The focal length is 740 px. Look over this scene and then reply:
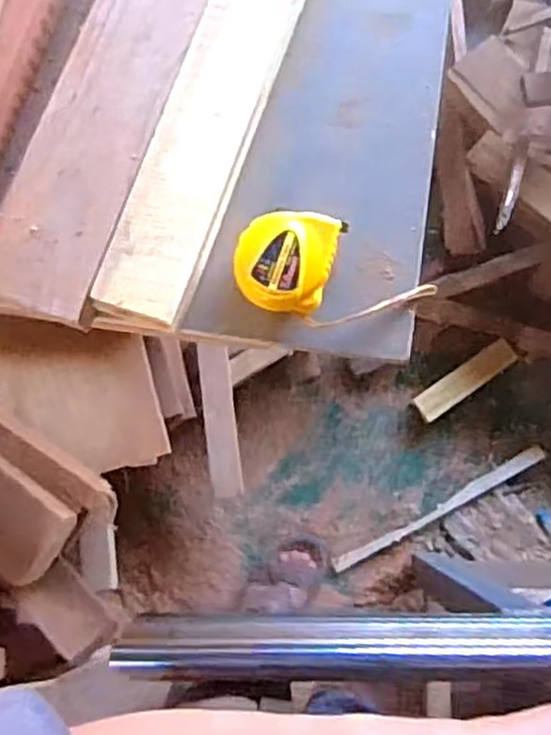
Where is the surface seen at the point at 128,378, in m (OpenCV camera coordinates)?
(-0.235, 0.014, 1.222)

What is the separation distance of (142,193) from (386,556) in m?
0.989

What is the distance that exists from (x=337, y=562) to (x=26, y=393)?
24.60 inches

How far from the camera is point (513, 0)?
1.519m

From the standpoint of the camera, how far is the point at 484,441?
1416 millimetres

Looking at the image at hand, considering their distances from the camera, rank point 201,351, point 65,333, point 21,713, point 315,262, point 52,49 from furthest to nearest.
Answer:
point 201,351 → point 65,333 → point 52,49 → point 315,262 → point 21,713

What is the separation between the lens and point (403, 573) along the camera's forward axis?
54.49 inches

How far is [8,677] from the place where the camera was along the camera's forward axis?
3.890ft

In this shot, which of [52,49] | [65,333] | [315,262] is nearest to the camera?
[315,262]

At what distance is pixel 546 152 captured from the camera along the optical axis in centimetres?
136.9

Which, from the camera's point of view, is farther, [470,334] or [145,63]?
[470,334]

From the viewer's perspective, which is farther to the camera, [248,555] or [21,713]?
[248,555]

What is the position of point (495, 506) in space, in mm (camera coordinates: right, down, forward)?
(422, 262, 1405)

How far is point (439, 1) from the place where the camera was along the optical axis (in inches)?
25.61

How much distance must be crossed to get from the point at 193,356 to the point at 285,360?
187mm

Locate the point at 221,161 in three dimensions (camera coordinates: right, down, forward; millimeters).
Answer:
(-45, -173, 607)

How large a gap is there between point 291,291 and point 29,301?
205 millimetres

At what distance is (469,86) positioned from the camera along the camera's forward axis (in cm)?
138.5

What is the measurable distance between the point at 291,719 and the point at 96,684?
0.809 m

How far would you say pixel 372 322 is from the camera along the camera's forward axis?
614 millimetres

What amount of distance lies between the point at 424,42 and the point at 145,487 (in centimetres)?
98.2

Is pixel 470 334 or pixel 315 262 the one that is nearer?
pixel 315 262

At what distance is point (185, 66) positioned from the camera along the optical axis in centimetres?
60.7
